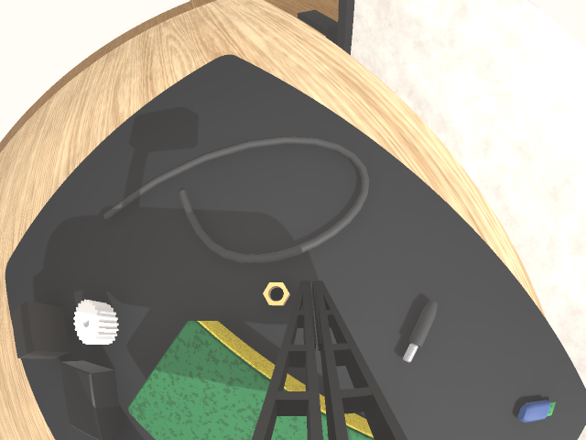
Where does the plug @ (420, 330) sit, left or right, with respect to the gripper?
Right.

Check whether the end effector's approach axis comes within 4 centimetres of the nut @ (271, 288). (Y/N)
Y.

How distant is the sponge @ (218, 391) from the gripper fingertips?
2.7 inches in a straight line.

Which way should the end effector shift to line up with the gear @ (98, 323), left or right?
Hmm, left.

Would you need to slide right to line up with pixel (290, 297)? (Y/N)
N.

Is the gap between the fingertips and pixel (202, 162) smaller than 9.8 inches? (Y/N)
Y.

